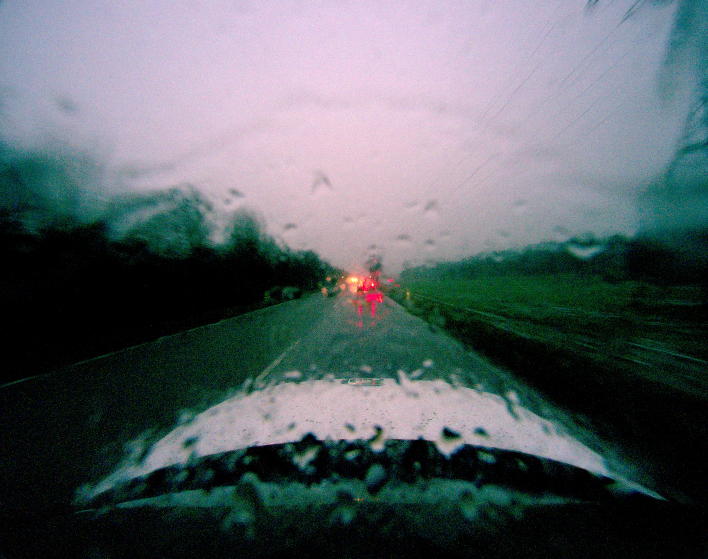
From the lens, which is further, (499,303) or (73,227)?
(499,303)

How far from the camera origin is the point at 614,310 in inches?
755

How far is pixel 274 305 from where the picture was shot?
17.0m

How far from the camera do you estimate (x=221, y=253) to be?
20.5 metres

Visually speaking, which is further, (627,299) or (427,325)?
(627,299)

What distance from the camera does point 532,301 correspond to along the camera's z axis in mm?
27735

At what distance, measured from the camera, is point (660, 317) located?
15.8 meters

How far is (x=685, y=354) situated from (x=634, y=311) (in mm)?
14117

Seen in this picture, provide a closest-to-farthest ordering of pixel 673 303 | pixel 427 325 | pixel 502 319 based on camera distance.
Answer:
pixel 427 325 → pixel 502 319 → pixel 673 303

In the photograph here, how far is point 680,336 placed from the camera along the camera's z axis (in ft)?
31.3

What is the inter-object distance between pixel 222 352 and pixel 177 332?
3373 mm

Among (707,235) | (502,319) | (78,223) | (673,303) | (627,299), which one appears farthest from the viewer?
(627,299)

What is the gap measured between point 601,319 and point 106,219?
23.1m

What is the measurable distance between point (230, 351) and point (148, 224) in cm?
1015

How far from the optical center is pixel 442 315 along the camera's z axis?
34.1 ft

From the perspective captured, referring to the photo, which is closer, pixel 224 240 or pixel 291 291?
pixel 224 240

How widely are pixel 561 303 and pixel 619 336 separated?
17199mm

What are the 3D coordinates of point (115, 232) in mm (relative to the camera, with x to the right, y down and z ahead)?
(-10003, -1826, 10871)

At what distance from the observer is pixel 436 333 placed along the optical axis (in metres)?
7.45

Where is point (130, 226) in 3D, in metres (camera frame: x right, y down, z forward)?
(-9.61, -2.12, 11.16)

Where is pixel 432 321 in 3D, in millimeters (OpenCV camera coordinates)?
(2552, 1511, 9221)

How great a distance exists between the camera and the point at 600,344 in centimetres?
922

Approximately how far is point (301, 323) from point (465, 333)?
5.47m
